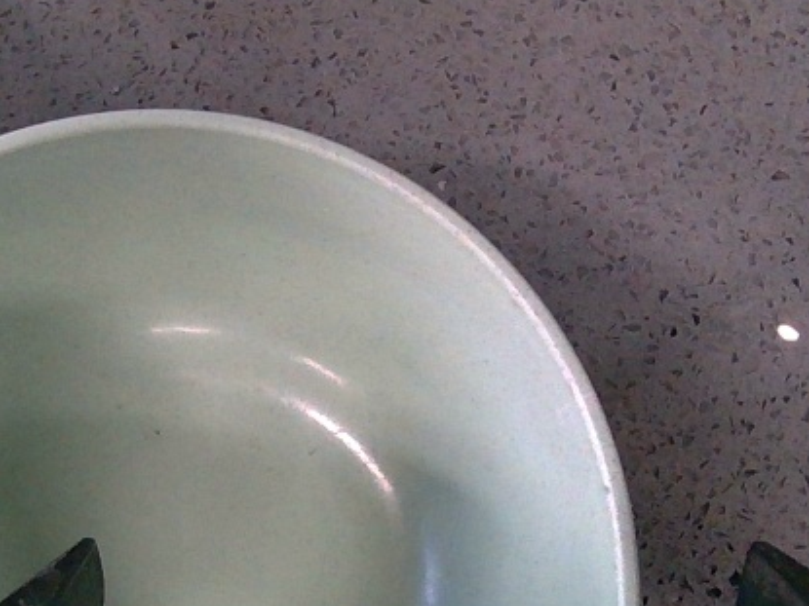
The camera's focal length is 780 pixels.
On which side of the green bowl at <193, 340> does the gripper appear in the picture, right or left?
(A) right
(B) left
A
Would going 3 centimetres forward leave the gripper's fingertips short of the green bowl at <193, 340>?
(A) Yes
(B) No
A
